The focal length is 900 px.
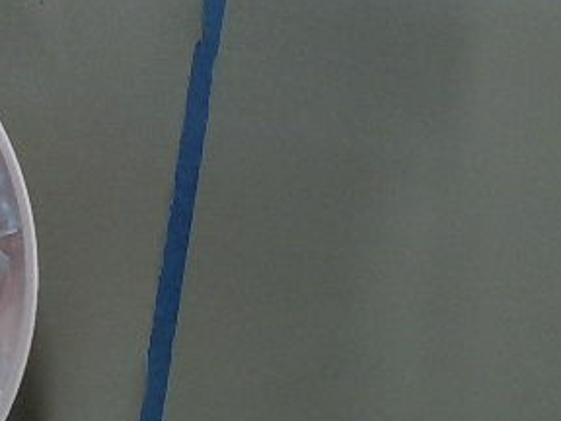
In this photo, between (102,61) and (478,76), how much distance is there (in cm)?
15.6

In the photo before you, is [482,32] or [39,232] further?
[482,32]

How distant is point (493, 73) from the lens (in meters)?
0.39

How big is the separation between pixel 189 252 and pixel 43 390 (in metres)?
0.08

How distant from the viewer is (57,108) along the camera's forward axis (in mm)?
365

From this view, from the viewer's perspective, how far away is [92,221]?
366mm

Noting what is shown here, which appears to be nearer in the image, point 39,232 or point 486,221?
point 39,232

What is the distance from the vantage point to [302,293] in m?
0.38

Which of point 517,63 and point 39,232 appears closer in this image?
point 39,232

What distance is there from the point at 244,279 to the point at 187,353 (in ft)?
0.12

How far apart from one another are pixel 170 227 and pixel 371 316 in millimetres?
90

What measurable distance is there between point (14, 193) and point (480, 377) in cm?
20.9

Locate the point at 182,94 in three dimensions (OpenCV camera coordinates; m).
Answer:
(-0.041, -0.048, 0.372)

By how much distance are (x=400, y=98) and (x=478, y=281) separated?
8.2 cm

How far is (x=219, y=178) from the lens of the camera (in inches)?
14.70

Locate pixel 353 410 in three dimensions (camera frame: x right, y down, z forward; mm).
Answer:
(29, 81, 379)

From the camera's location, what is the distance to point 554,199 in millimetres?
391

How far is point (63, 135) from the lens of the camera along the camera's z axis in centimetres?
36.5

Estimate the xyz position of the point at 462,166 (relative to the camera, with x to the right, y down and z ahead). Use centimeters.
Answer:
(7.4, -1.8, 38.6)

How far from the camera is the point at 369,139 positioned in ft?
1.25

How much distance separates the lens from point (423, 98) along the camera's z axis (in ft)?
1.26
